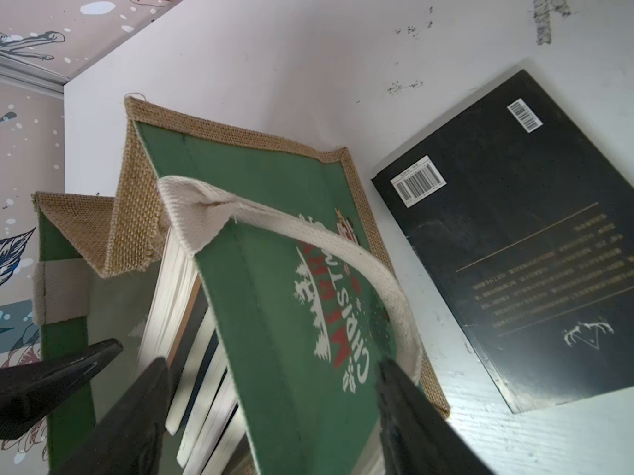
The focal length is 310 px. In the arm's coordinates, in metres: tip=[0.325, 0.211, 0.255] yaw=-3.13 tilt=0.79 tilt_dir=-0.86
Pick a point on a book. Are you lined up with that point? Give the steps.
Book: pixel (581, 295)
Where the gripper would land if lowered vertically: (412, 279)
Error right in the picture ≈ 0.114 m
Error up in the picture ≈ 0.001 m
Picture right, in the arm's axes = (cos(yaw), sin(yaw)) = (cos(-3.13), sin(-3.13)) = (-1.000, -0.012)
Picture up, in the arm's axes = (-sin(yaw), cos(yaw)) = (0.012, -1.000)
Move = error right × picture right + error up × picture up = 0.114 × (-1.000, -0.012) + 0.001 × (0.012, -1.000) = (-0.114, -0.002) m
Goal = tip + move = (0.325, 0.211) + (-0.114, -0.002) = (0.211, 0.209) m
Distance to move = √((-0.114)² + (-0.002)²) = 0.114 m
Lined up (within 0.02 m)? 0.114 ≥ 0.02, so no
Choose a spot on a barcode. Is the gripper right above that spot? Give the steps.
Barcode: pixel (519, 108)
Where the gripper would land if lowered vertically: (412, 279)
Error right in the picture ≈ 0.088 m
Error up in the picture ≈ 0.133 m
Picture right, in the arm's axes = (cos(yaw), sin(yaw)) = (cos(-3.13), sin(-3.13)) = (-1.000, -0.012)
Picture up, in the arm's axes = (-sin(yaw), cos(yaw)) = (0.012, -1.000)
Move = error right × picture right + error up × picture up = 0.088 × (-1.000, -0.012) + 0.133 × (0.012, -1.000) = (-0.086, -0.134) m
Goal = tip + move = (0.325, 0.211) + (-0.086, -0.134) = (0.239, 0.077) m
Distance to move = √((-0.086)² + (-0.134)²) = 0.159 m
Lined up (within 0.02 m)? 0.159 ≥ 0.02, so no
